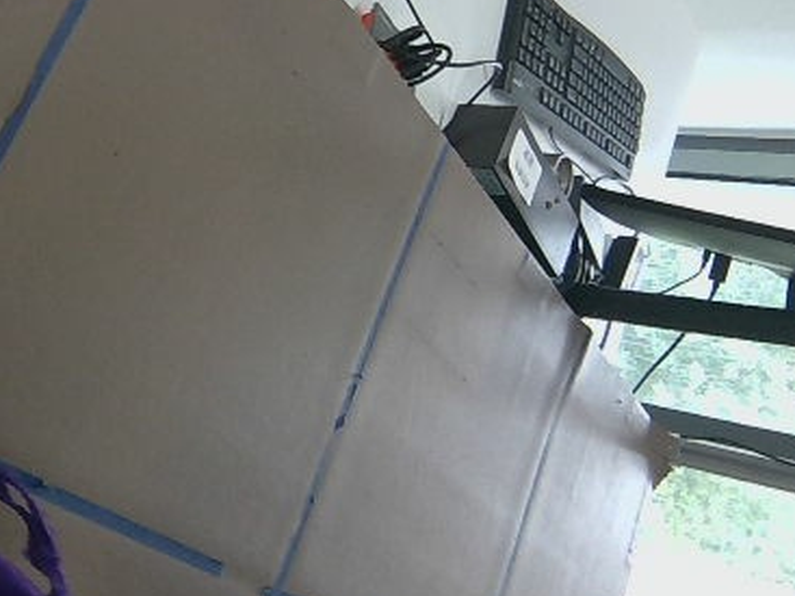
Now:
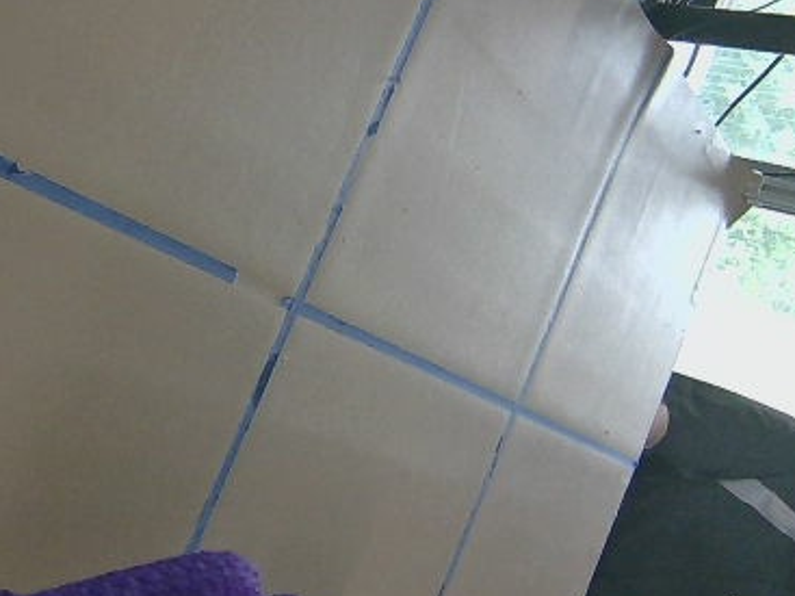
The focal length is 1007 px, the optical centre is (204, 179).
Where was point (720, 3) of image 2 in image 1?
[626, 283]
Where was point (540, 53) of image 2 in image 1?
[478, 343]
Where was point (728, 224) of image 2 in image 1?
[654, 485]
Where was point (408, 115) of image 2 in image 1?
[369, 408]
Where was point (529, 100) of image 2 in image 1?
[471, 386]
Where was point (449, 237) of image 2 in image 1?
[407, 518]
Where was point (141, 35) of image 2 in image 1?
[149, 357]
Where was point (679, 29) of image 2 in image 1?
[593, 309]
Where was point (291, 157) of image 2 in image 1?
[271, 454]
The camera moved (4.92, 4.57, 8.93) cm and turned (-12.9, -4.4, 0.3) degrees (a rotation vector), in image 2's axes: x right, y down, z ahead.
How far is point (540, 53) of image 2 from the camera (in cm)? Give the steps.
In image 1: (478, 343)
Lens distortion: small
With the camera's turn undone = (478, 343) rotated by (12.9, 4.4, -0.3) degrees = (560, 114)
Parallax in y = 114 - 53 = 61 px
Pixels from centre = 114 - 179 = -65 px
Depth = (focal length × move down - pixels from centre × move ahead) / parallax = (1007 × 4.57 - (-65) × 8.93) / 61 = (4601.99 - (-580.45)) / 61 = 5182.44 / 61 = 85.0 cm
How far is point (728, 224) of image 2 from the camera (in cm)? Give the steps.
In image 1: (654, 485)
Lens distortion: small
With the camera's turn undone = (654, 485) rotated by (12.9, 4.4, -0.3) degrees = (730, 254)
Parallax in y = 254 - 224 = 30 px
Pixels from centre = 254 - 179 = 75 px
Depth = (focal length × move down - pixels from centre × move ahead) / parallax = (1007 × 4.57 - 75 × 8.93) / 30 = (4601.99 - 669.75) / 30 = 3932.24 / 30 = 131.1 cm
